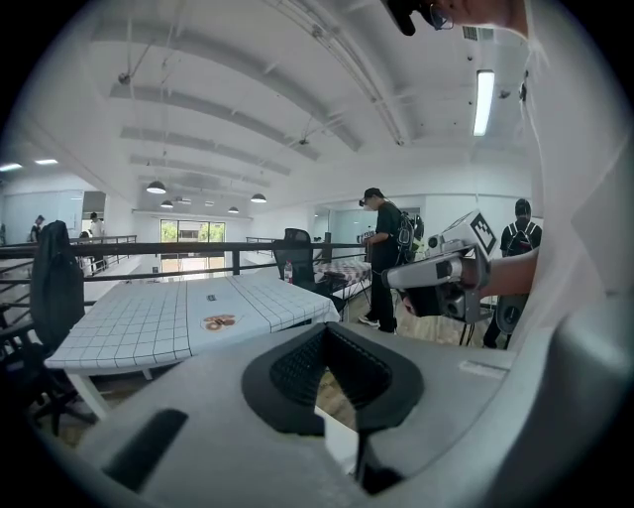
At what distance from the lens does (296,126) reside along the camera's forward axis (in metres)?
2.860

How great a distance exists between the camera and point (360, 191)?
354.8 centimetres

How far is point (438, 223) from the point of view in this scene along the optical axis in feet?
8.200

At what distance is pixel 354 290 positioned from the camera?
2678mm

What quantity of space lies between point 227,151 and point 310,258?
13.819 feet

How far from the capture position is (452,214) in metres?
2.308

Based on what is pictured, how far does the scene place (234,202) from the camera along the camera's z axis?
5.490 m

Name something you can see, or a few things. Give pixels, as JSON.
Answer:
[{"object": "person", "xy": [385, 257]}]

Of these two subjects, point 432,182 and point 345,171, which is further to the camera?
point 345,171

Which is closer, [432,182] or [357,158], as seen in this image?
[432,182]

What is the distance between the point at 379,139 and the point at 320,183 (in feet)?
6.636

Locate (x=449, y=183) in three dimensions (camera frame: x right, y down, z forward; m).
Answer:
(2.543, -1.377, 2.282)

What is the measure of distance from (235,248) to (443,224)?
3.407 m

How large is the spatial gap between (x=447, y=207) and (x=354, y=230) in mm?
2516

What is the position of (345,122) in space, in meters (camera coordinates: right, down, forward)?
(0.508, -2.752, 2.571)

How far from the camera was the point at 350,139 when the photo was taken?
3096mm

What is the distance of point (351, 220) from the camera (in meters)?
4.424

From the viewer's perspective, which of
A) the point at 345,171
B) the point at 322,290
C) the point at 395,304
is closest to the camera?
the point at 322,290
